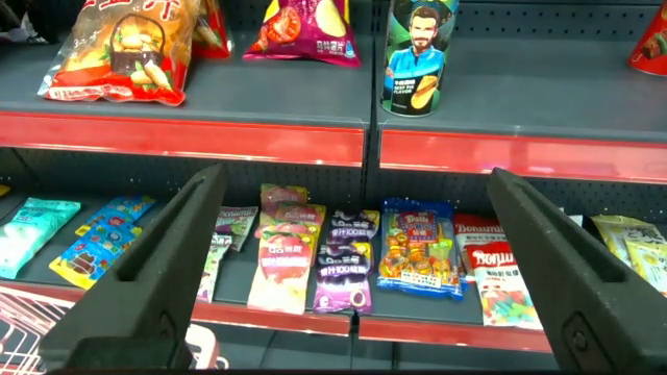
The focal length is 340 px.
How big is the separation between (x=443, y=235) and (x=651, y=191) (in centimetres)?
48.9

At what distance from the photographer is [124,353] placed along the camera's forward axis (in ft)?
0.202

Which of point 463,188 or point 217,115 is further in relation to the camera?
point 463,188

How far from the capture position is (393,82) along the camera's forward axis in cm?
35.4

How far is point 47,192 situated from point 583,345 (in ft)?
3.713

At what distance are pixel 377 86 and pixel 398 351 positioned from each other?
80.3cm

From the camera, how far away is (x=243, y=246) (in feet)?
2.478

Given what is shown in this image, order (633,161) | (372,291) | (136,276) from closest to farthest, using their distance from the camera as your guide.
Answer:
(136,276), (633,161), (372,291)

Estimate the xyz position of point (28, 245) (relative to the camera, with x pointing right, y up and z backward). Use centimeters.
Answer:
(-65.0, -10.9, -72.3)

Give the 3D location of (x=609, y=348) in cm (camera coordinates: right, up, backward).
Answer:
(5.7, -3.2, -7.0)

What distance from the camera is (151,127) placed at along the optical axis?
1.253 ft

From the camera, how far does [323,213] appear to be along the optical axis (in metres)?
0.804

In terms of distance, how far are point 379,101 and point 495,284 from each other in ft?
1.500

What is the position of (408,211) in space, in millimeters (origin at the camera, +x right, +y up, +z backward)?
(173, -41, -777)

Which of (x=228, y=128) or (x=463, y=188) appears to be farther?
(x=463, y=188)

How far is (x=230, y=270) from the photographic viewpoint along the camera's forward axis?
0.713 m

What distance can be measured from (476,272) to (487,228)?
13.8cm

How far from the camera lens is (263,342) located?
0.988m

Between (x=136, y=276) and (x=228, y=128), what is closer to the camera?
(x=136, y=276)

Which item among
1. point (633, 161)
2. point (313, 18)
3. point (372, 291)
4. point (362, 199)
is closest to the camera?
point (633, 161)

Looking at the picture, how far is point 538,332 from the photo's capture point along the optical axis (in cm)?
61.6

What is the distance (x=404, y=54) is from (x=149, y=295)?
0.324 metres

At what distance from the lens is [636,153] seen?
0.332m
